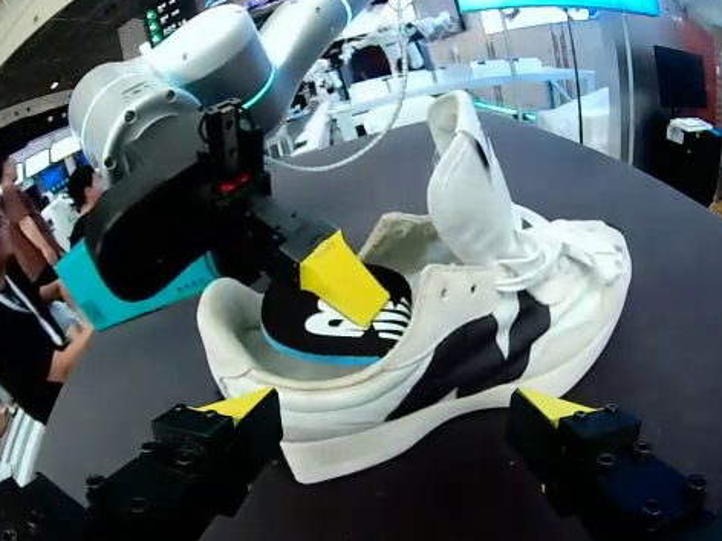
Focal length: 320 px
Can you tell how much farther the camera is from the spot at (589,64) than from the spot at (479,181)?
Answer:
1590 mm
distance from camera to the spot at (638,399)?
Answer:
133 mm
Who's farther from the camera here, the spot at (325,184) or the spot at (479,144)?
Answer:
the spot at (325,184)
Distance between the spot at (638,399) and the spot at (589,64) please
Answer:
2858 mm
